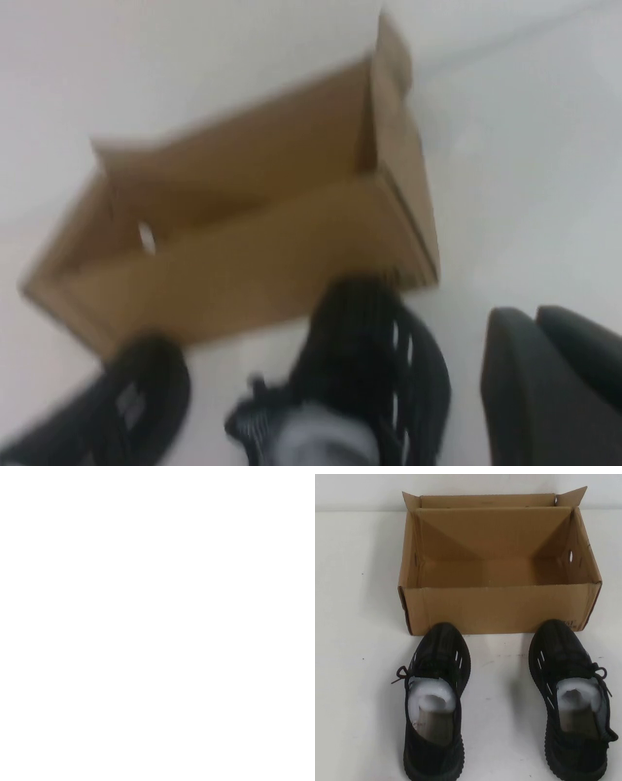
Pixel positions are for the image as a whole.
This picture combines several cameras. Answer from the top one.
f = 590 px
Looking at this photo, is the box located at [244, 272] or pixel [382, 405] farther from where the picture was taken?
It's the box located at [244, 272].
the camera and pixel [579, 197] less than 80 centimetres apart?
yes
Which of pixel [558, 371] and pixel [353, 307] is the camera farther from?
My answer is pixel [353, 307].
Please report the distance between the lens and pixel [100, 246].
The camera is 57.8 centimetres from pixel [100, 246].
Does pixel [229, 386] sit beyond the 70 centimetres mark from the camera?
no
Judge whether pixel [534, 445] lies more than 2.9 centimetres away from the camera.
yes
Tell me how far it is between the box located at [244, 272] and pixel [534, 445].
Looks like 39.1 centimetres.
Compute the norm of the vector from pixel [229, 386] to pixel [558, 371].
Around 41.6 centimetres, point to point.
